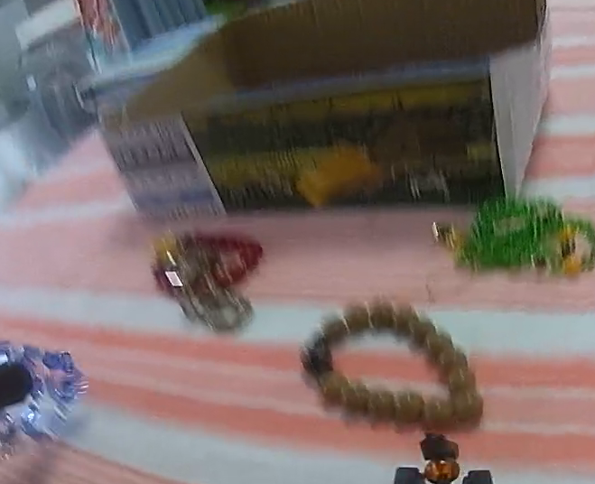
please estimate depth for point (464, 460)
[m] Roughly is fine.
0.18 m
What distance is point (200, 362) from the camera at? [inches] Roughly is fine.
11 in
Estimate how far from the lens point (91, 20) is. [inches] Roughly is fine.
74 in
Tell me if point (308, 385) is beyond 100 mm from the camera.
yes
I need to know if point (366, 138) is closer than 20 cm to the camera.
no
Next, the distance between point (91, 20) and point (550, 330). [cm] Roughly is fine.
208 cm
